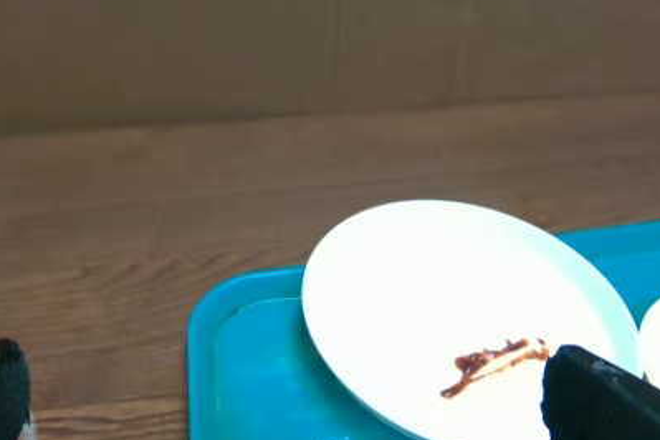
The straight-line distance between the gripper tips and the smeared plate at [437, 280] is 27.7 centimetres.
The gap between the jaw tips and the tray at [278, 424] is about 19.8 centimetres.
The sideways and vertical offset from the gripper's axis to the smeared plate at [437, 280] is 9.9 centimetres to the right and 14.1 centimetres down.
